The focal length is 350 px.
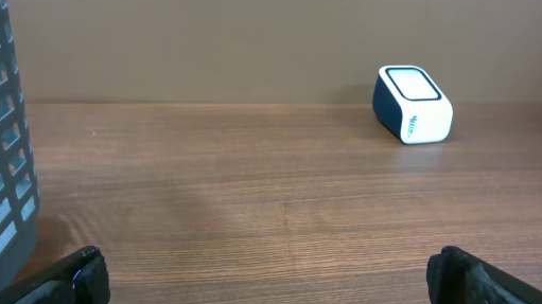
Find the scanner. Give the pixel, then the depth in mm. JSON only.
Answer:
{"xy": [413, 105], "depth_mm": 503}

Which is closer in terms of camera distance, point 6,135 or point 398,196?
point 6,135

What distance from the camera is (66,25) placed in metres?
0.528

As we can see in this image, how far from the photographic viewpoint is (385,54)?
24.19 inches

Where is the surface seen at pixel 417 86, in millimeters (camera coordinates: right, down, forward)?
(230, -104, 536)

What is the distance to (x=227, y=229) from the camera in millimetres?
352

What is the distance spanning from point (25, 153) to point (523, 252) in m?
0.467

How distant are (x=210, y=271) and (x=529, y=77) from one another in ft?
2.386

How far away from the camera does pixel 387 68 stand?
1.840 ft

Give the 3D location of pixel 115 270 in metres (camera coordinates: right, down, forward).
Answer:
(-0.136, 0.104, 0.302)

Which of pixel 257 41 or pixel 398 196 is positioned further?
pixel 257 41

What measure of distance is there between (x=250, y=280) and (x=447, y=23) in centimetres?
55.6

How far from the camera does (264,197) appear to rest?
398 mm

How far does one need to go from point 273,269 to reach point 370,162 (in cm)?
23.1

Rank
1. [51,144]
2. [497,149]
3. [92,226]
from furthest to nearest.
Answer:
[497,149] > [51,144] > [92,226]

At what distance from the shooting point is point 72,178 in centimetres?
41.0

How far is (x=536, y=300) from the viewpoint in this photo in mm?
64

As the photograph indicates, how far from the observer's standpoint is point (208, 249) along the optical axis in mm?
328
